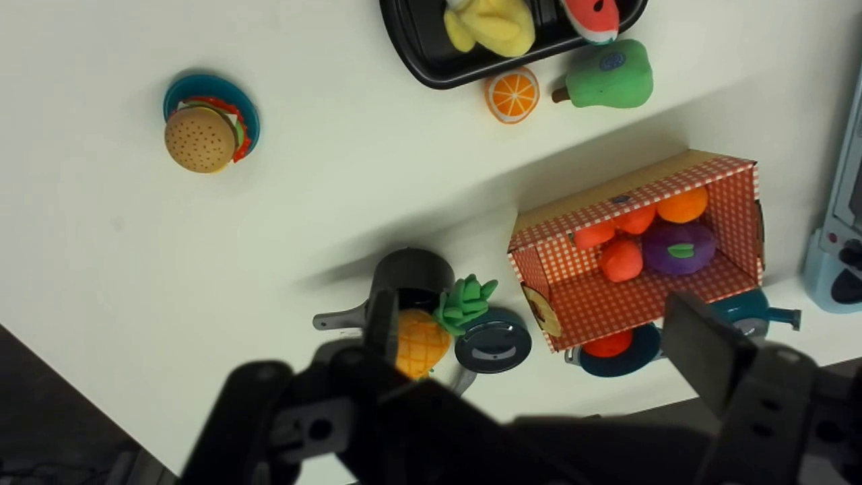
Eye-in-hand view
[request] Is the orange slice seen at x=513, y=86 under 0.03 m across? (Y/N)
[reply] N
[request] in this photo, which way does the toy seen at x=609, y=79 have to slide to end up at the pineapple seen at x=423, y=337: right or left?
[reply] left
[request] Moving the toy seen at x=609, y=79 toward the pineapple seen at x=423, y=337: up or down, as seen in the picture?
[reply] down
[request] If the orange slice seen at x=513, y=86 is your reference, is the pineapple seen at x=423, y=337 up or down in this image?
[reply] down
